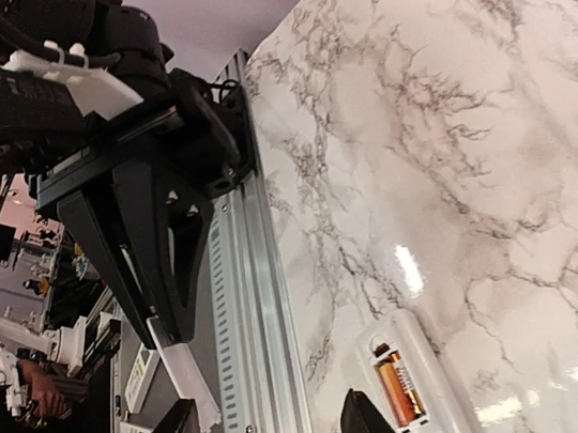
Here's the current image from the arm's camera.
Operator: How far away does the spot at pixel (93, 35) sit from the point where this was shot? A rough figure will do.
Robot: About 18 cm.
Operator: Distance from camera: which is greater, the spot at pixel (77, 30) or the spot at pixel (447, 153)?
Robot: The spot at pixel (447, 153).
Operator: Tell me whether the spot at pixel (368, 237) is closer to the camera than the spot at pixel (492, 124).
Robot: No.
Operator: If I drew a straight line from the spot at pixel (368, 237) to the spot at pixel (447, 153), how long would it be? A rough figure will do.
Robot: About 9 cm.
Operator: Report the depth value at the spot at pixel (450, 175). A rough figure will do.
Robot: About 24 cm.
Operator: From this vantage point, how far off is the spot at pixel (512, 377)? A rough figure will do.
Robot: About 17 cm.
